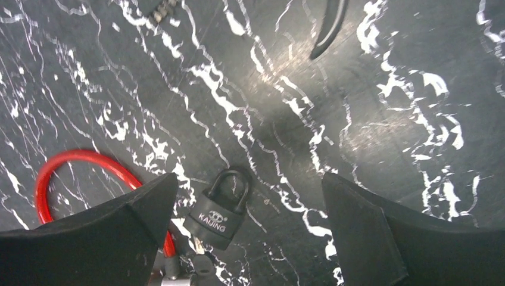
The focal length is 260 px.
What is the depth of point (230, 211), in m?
0.293
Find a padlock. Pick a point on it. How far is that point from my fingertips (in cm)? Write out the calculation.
Where the fingertips would meet: at (249, 178), depth ≈ 14.9 cm
Padlock: at (214, 218), depth ≈ 27.7 cm
Ahead = object depth - fingertip depth = 27.7 - 14.9 = 12.8 cm
Right of the fingertips ≈ -3.9 cm
Down from the fingertips ≈ 6.0 cm
Straight-line distance = √(ahead² + right² + down²) = √(12.8² + (-3.9)² + 6.0²) = 14.7 cm
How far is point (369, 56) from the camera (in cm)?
23.8
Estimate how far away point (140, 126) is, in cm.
29.8
